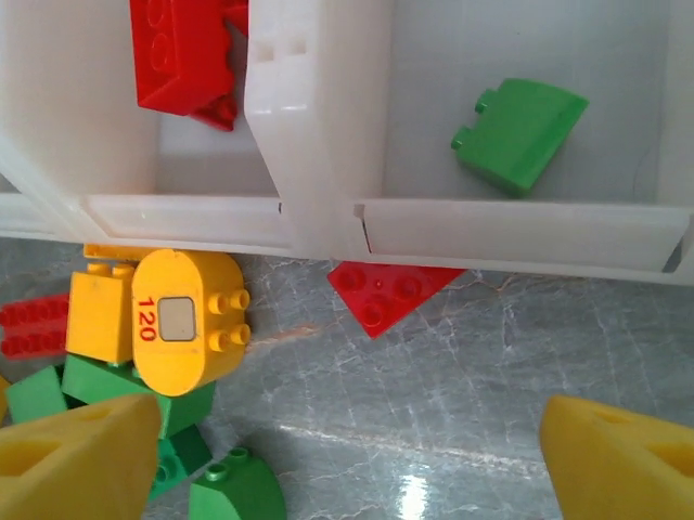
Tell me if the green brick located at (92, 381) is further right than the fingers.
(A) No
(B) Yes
A
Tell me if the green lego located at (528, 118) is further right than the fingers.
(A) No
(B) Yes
B
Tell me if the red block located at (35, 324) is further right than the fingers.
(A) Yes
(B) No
B
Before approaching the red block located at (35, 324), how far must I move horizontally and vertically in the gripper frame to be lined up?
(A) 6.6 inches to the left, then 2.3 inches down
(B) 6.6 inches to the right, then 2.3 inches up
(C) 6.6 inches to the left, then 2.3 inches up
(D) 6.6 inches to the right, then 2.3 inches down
A
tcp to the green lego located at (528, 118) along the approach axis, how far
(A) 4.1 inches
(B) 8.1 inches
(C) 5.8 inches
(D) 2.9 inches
D
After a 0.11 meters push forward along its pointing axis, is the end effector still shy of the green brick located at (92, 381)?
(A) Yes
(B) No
B
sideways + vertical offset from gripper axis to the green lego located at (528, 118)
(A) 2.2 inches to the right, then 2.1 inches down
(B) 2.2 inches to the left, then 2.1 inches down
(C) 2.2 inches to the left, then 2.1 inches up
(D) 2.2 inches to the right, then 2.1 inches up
D
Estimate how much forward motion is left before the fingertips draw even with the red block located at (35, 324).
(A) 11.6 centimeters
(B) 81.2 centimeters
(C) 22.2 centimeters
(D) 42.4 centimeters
A
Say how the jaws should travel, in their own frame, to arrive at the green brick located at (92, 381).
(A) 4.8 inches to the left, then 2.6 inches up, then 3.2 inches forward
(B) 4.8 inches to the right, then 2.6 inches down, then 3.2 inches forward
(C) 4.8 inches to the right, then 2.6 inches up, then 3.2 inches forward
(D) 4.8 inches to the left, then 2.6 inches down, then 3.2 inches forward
D
